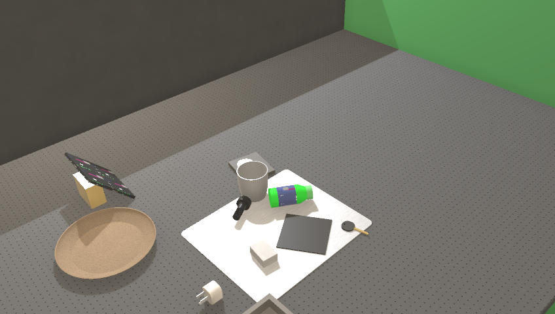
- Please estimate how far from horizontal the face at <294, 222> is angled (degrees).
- 0°.
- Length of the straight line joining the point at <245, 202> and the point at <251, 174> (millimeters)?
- 86 mm.
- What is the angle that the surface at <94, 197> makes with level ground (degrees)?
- 90°.
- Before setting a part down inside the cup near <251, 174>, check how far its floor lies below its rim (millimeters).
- 65 mm.
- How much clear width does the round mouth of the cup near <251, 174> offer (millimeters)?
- 64 mm.
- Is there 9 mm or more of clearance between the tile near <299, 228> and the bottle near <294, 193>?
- Yes.
